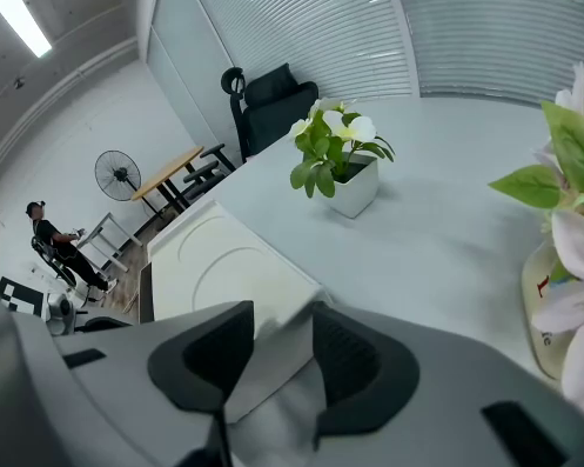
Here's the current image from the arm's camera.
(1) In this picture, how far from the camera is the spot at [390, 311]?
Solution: About 15 centimetres
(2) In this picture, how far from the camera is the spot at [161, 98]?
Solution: About 197 centimetres
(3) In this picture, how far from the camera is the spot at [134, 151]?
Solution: About 207 centimetres
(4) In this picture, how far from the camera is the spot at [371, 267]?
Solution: About 19 centimetres
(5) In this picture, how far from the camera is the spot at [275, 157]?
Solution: About 51 centimetres
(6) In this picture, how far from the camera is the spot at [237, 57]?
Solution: About 81 centimetres
